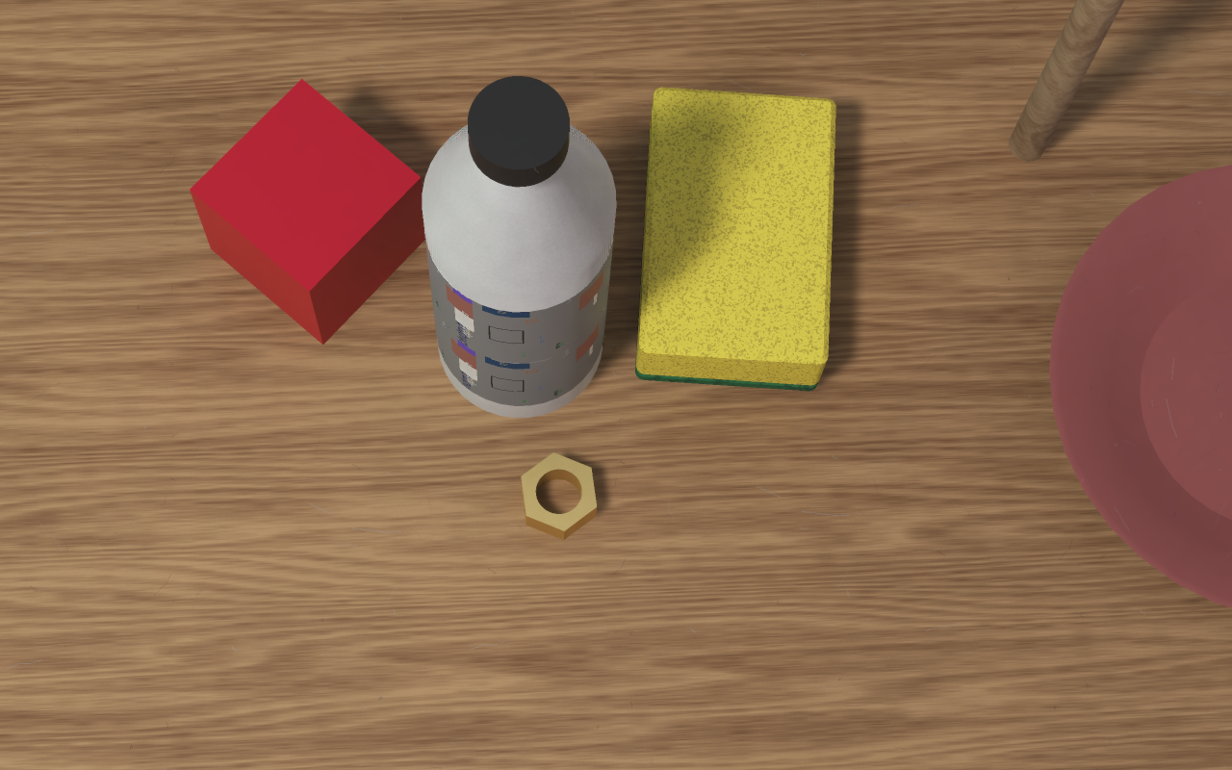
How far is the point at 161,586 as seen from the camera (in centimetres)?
82.3

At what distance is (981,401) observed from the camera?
855 mm

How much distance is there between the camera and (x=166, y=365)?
2.783 ft

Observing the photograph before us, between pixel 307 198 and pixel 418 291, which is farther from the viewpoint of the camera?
pixel 418 291

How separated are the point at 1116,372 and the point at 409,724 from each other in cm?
29.0

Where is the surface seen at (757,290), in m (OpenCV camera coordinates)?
(0.051, -0.034, 0.829)

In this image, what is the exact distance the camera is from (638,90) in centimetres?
88.9

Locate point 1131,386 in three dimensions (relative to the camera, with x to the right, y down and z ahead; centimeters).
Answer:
(19.2, 0.1, 85.3)

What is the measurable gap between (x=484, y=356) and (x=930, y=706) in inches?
8.02

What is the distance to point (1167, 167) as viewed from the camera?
88.8cm

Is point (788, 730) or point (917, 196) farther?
point (917, 196)

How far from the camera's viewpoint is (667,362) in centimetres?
83.1

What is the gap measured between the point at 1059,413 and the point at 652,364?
5.85 inches

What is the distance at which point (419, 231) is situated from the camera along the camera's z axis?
0.854 m

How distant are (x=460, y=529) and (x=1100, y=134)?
293 mm

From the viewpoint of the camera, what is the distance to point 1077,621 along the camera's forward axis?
32.72 inches
